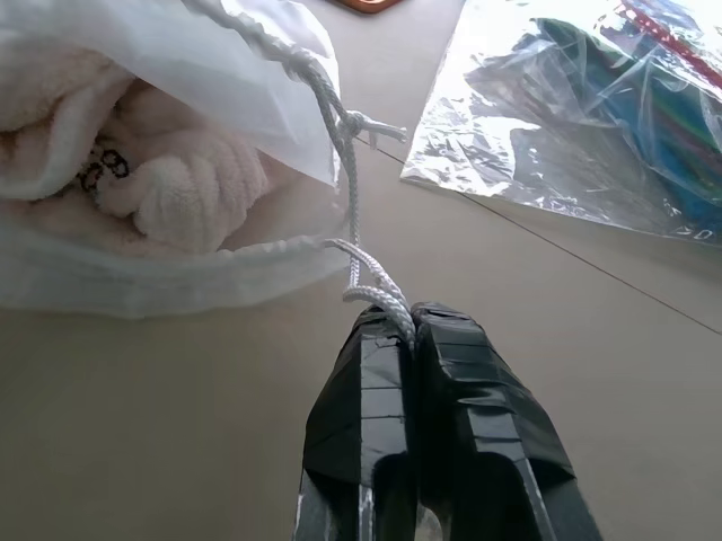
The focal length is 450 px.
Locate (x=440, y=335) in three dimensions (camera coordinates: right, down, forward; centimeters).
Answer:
(1.4, 1.1, 7.3)

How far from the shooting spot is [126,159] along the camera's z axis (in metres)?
0.161

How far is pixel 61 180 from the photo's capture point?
0.478 feet

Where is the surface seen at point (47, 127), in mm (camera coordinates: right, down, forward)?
(-100, -46, 142)

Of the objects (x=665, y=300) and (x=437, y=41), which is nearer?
(x=665, y=300)

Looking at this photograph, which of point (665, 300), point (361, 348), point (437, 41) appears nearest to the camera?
point (361, 348)

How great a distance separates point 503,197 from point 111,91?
19.8 centimetres

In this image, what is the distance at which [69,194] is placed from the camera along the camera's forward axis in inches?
6.38

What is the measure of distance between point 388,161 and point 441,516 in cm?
21.8

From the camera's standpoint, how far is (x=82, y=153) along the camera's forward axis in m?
0.146

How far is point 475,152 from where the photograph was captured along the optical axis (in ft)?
0.887

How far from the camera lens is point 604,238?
0.249 m

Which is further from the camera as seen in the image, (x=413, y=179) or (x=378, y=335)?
(x=413, y=179)

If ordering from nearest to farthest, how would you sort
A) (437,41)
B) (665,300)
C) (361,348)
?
(361,348) → (665,300) → (437,41)

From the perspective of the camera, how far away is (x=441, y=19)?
38.7 centimetres

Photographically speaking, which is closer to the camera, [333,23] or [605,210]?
[605,210]

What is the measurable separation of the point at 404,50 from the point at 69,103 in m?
0.270

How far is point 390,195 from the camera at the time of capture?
24.3 cm

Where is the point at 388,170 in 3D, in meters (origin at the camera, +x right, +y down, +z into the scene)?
(0.019, -0.057, 0.255)

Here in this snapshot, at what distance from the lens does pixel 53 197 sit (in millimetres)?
159

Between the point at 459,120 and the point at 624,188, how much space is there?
0.360 ft

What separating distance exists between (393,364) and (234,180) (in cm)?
12.1
